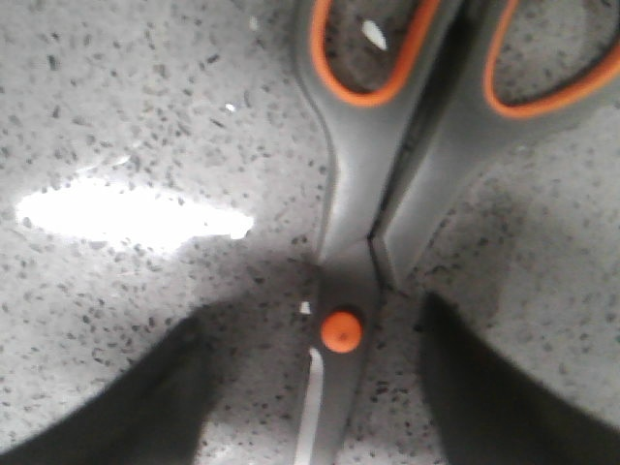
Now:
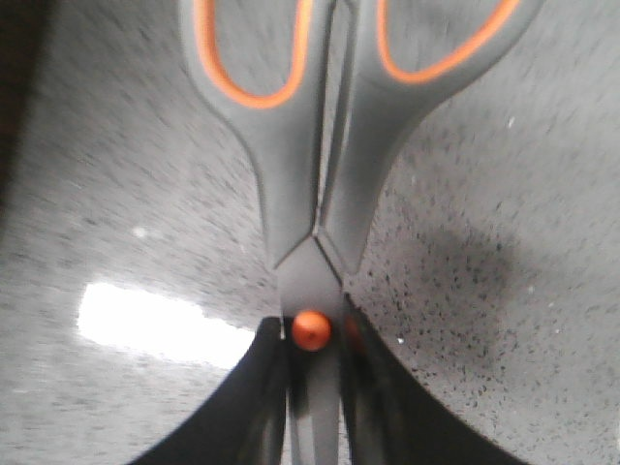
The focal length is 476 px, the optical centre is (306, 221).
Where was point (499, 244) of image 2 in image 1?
out of view
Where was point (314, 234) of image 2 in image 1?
moved
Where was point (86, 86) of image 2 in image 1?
out of view
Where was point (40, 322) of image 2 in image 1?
out of view
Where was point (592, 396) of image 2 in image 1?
out of view
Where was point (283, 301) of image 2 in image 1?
moved
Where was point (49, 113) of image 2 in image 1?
out of view
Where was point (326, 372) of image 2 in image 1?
moved
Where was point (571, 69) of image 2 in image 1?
out of view
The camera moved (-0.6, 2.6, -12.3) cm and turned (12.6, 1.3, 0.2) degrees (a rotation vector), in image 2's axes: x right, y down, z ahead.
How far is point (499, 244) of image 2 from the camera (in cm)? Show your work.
In image 1: out of view, so can't triangulate
Estimated depth ≈ 24.5 cm
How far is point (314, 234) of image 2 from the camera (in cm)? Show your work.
In image 1: it moved, so can't triangulate
Estimated depth ≈ 9.4 cm
